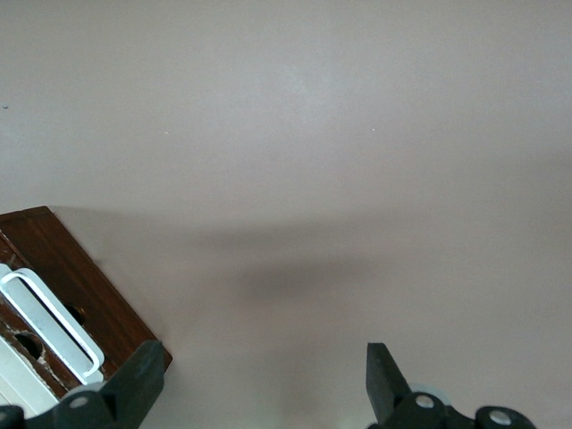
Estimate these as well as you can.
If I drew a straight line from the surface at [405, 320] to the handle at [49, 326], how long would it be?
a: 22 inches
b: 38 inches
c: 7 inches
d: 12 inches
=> a
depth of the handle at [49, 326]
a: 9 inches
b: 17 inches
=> b
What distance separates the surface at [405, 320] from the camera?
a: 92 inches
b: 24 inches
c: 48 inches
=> b
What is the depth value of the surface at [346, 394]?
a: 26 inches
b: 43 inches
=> a
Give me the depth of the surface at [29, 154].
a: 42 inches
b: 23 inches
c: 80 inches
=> b
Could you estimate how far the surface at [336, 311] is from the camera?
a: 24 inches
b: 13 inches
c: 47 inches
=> a
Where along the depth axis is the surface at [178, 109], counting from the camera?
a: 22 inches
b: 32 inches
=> a
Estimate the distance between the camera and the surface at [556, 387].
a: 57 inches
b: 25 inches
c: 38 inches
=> b
